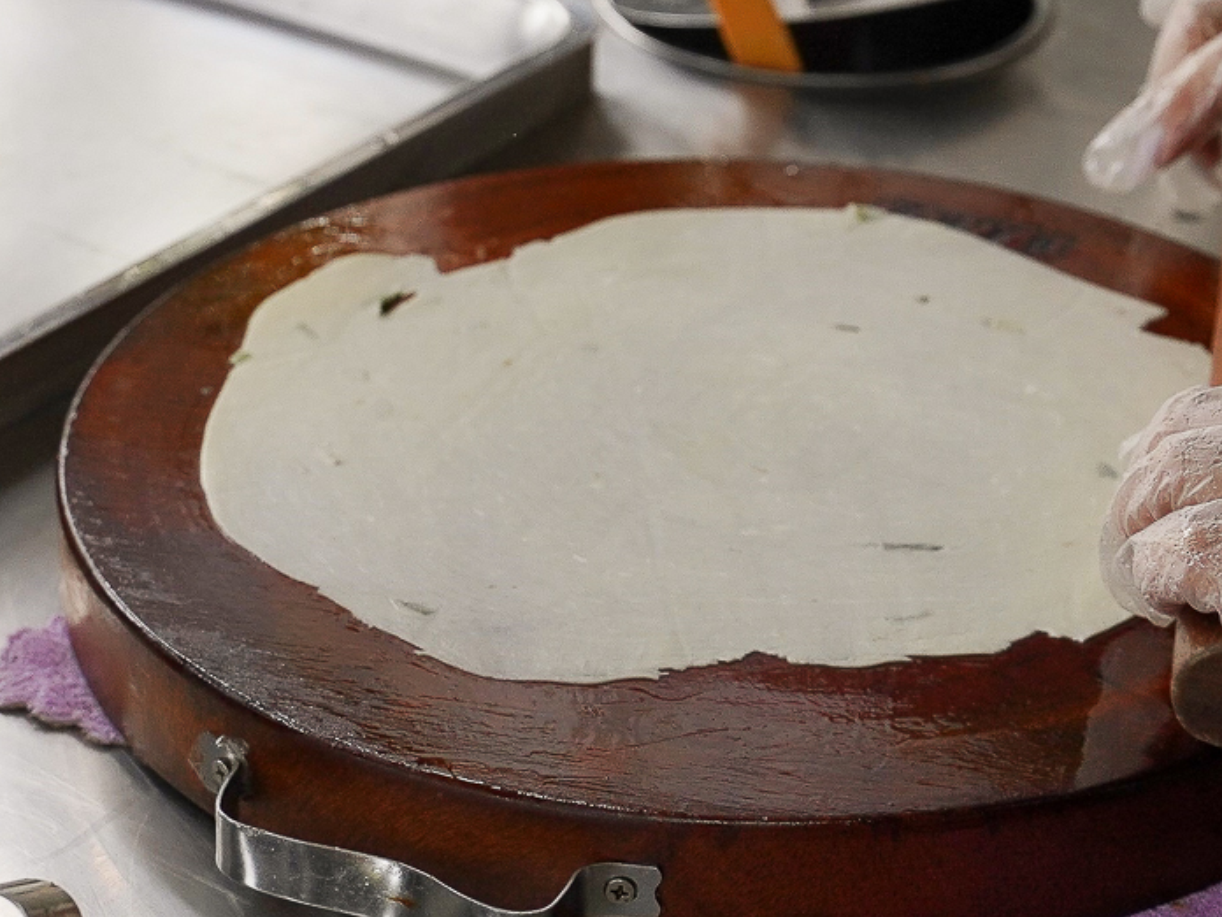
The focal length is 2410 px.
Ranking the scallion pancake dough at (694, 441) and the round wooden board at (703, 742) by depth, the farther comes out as the scallion pancake dough.
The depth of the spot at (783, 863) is 0.658 m.
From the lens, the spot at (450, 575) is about 0.734 m away.
